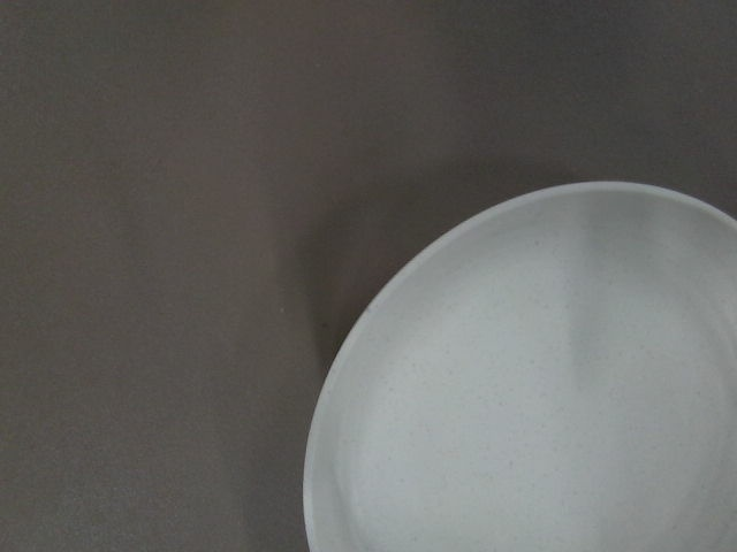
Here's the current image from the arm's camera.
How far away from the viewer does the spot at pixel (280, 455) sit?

199 millimeters

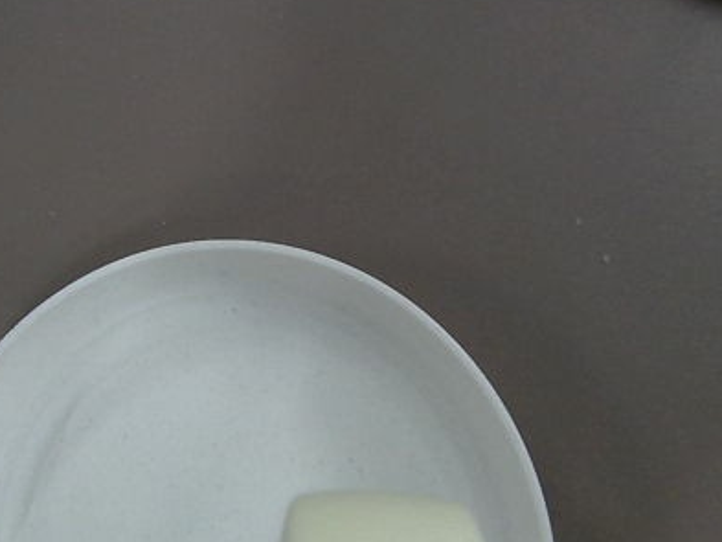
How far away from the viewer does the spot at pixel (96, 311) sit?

272 millimeters

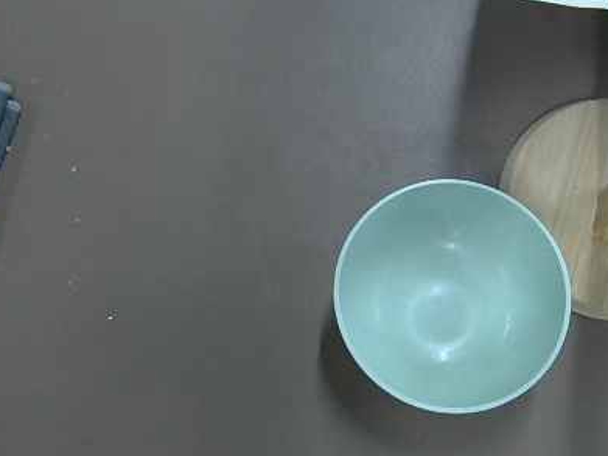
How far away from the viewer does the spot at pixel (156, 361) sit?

452 millimeters

